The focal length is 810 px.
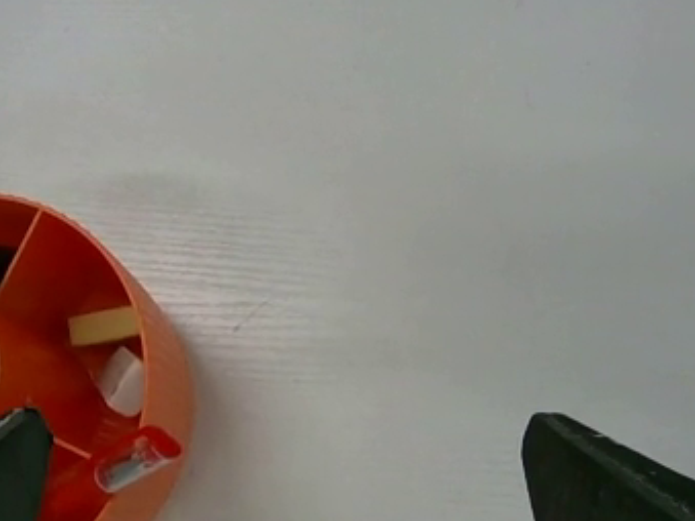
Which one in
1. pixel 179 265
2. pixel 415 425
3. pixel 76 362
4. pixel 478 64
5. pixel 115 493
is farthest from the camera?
pixel 478 64

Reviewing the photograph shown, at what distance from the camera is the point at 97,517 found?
0.259m

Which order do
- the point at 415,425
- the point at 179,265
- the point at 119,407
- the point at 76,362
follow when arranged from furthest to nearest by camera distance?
the point at 179,265
the point at 415,425
the point at 76,362
the point at 119,407

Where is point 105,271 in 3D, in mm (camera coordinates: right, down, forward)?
(-99, 5, 324)

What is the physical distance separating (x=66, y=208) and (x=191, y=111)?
0.257ft

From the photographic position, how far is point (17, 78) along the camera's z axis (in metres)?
0.415

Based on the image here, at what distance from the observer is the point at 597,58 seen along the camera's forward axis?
40.2cm

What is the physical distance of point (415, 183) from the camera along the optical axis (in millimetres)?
387

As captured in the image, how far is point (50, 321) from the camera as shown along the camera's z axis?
30.8 cm

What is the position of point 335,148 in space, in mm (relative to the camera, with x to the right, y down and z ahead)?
(-7, -53, 394)

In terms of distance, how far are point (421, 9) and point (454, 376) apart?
185 millimetres

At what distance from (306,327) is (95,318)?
0.318 feet

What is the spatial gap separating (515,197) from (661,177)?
6.6cm

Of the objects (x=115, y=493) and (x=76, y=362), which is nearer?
(x=115, y=493)

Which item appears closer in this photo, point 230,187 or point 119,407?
point 119,407

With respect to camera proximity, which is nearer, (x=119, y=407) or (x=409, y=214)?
(x=119, y=407)

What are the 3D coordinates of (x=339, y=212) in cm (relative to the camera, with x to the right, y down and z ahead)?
(-0.5, -2.2, 38.4)

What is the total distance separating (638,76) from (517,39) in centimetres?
5.9

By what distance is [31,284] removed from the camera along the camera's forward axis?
291 millimetres

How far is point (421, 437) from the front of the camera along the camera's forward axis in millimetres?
349

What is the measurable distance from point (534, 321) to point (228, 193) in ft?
0.504

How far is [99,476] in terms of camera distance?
24.8 cm

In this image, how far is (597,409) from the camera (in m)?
0.350
